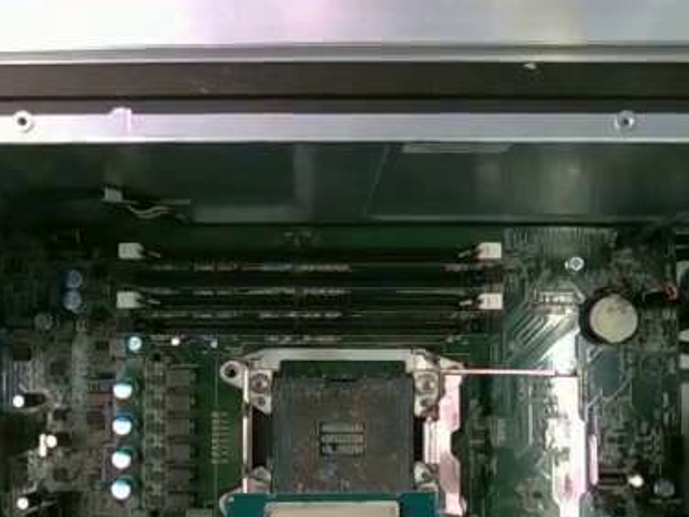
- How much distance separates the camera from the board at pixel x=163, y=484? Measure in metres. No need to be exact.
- roughly 0.30 metres
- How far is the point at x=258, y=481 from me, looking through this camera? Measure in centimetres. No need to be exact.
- roughly 29 centimetres
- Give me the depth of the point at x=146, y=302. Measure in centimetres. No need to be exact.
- roughly 30 centimetres
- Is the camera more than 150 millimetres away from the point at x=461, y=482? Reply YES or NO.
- YES
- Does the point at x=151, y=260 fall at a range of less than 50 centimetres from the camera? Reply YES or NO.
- YES
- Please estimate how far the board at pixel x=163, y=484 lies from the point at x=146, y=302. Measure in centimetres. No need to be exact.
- roughly 8 centimetres
